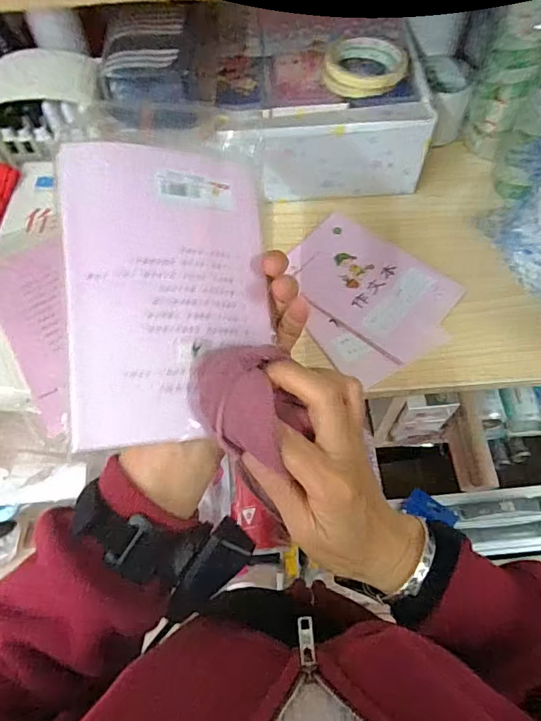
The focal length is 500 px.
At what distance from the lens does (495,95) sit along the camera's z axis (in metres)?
0.61

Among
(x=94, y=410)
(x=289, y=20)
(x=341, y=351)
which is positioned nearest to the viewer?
(x=94, y=410)

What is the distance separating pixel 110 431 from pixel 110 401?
16 millimetres

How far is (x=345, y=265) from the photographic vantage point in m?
0.58

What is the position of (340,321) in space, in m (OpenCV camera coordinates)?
(0.076, -0.043, 0.546)

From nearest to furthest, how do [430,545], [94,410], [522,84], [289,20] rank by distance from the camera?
[94,410] < [430,545] < [522,84] < [289,20]

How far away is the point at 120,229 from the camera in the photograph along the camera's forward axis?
0.960 ft

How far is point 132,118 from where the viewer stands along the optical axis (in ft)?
1.73

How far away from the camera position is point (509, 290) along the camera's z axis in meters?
0.58

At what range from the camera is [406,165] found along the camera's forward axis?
1.973 feet

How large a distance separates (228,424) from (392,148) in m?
0.44

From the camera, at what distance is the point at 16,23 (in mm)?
570

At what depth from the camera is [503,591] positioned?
1.045ft

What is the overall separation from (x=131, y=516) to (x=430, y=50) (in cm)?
69.0

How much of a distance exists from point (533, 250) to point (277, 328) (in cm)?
35.9

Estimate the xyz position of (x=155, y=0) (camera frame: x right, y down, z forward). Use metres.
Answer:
(-0.125, -0.391, 0.542)

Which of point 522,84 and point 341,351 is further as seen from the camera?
point 522,84

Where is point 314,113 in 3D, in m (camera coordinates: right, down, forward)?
(0.050, -0.279, 0.564)

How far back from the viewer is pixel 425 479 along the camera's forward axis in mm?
810

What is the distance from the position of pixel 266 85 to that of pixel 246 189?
32.2cm

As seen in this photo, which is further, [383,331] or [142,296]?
[383,331]

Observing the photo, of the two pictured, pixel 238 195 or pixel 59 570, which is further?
pixel 238 195

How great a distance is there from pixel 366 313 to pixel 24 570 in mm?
399
